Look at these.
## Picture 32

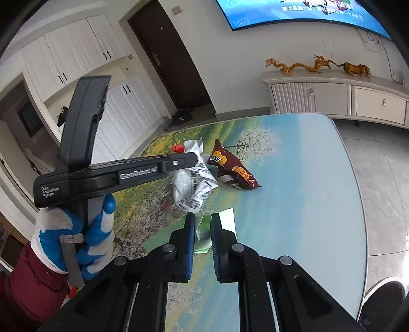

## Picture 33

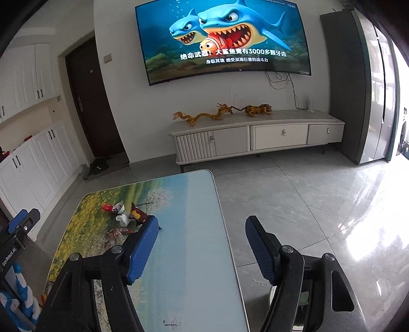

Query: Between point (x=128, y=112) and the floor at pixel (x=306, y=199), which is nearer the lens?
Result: The floor at pixel (x=306, y=199) is nearer the lens.
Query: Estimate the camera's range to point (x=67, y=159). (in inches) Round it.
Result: Depth: 66in.
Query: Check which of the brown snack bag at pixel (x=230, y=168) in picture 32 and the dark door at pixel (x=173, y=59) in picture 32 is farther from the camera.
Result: That would be the dark door.
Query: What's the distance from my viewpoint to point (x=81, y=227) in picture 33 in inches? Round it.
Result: Maybe 16in.
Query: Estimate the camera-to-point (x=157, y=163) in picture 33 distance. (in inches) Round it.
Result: Roughly 65in from the viewpoint.
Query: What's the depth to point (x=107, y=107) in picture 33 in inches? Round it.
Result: 69in from the camera.
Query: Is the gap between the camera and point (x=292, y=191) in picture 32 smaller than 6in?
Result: No.
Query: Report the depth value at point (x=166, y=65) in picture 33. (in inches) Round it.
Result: That's 40in.
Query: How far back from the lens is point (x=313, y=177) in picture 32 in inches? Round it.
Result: Looks like 7in.
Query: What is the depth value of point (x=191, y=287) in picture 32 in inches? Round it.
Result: Depth: 6in.
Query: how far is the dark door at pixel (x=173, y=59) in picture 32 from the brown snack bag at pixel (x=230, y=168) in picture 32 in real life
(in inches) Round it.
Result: I'd say 89in.
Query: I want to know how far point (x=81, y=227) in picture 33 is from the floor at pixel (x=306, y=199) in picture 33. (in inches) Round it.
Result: I'd say 50in.
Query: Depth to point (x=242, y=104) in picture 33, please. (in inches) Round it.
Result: It's about 51in away.
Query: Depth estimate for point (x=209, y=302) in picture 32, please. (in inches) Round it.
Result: 5in.
